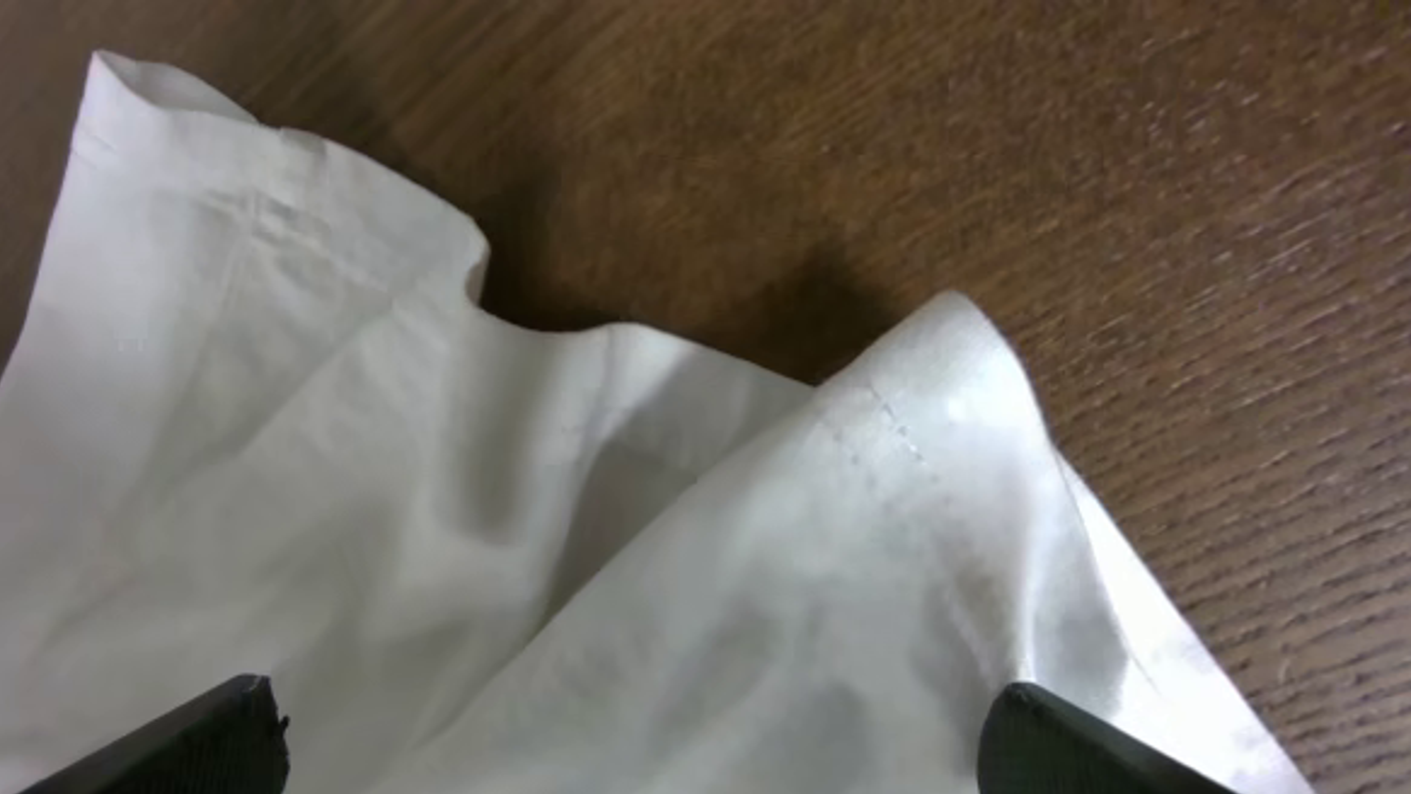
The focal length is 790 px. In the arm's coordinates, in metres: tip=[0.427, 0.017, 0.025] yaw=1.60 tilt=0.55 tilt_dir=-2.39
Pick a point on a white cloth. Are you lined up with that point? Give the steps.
White cloth: at (308, 482)
Where the gripper would land: (694, 661)
Gap right in the image ~ -0.081 m
Gap up in the image ~ 0.023 m
Image right, in the arm's axes = (cos(yaw), sin(yaw)) = (cos(1.60), sin(1.60)) = (-0.029, 1.000)
Image up, in the arm's axes = (-sin(yaw), cos(yaw)) = (-1.000, -0.029)
Move = gap right * image right + gap up * image up = -0.081 * (-0.029, 1.000) + 0.023 * (-1.000, -0.029) = (-0.021, -0.082) m
Target = tip + move = (0.427, 0.017) + (-0.021, -0.082) = (0.406, -0.065) m
Distance to move = sqrt((-0.021)**2 + (-0.082)**2) = 0.085 m
Lined up (within 0.02 m)? 0.085 >= 0.02, so no
